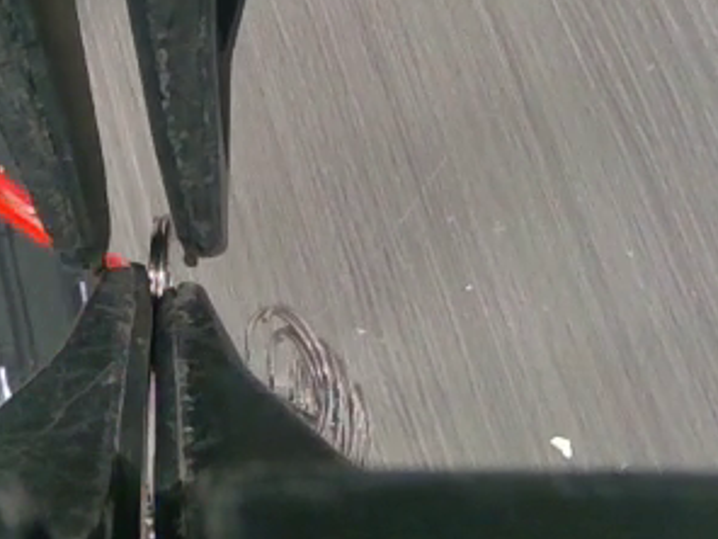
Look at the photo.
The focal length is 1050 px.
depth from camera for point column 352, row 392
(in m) Its depth is about 0.513 m.
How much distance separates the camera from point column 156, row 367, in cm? The camera is 11.0 cm from point column 156, row 367.
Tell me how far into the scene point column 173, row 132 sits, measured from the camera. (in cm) Approximately 12.6 cm.
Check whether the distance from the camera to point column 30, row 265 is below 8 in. No
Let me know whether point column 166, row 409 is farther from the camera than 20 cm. No
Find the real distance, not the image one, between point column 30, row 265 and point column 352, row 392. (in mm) roughly 172 mm
